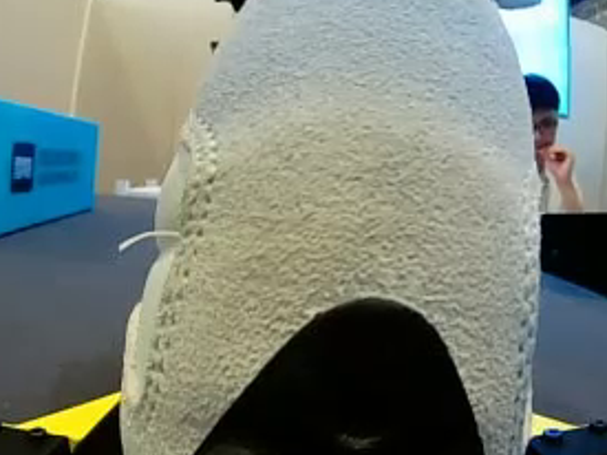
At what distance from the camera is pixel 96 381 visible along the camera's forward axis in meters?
0.176

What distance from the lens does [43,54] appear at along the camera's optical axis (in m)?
2.172

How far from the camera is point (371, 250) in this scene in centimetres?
6.6

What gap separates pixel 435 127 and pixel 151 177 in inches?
95.47

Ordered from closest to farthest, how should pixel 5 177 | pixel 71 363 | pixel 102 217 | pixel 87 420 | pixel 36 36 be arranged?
pixel 87 420 → pixel 71 363 → pixel 5 177 → pixel 102 217 → pixel 36 36

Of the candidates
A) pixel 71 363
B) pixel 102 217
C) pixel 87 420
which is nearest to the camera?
pixel 87 420

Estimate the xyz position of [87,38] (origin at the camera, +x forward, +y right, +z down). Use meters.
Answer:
(2.324, -1.241, -1.084)

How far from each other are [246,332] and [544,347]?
272 millimetres

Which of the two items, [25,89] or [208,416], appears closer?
[208,416]

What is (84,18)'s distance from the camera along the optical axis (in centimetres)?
233.0

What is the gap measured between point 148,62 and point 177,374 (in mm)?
2544

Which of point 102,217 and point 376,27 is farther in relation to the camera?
point 102,217

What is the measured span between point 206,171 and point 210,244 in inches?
0.45

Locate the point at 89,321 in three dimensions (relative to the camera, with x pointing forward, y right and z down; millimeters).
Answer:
(239, -120, 53)

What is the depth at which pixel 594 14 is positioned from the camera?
12.187 feet

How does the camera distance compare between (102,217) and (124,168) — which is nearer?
(102,217)

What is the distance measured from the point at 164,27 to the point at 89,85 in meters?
0.538

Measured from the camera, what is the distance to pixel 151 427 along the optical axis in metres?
0.066

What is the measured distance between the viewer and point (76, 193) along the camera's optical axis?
2.053 feet

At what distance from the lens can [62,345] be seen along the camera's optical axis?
0.202 m

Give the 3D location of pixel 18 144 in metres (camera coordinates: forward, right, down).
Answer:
(0.431, -0.307, -0.089)

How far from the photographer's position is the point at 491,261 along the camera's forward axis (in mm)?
67
